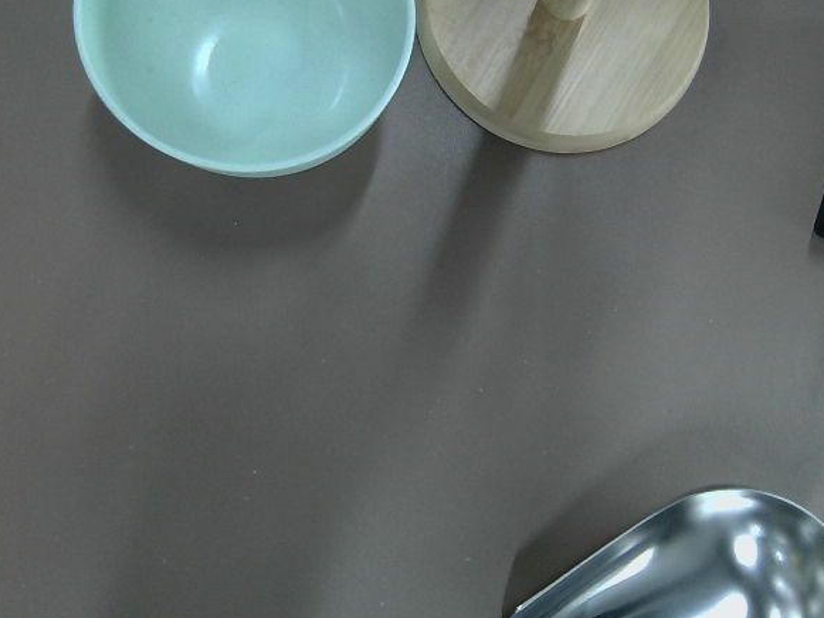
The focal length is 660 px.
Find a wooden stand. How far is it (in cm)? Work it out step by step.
Position in the image: (563, 58)
Edges: (427, 60), (699, 60)
Size in the image = 699 - 427 = 272 px
Real size ≈ 13.7 cm
Depth = focal length × real size / size in the image = 660 × 13.7 / 272 = 33.2 cm
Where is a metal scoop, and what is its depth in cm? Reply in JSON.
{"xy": [731, 569], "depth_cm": 28.5}
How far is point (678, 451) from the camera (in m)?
0.317
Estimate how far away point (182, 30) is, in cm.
30.3
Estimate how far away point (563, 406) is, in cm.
31.5
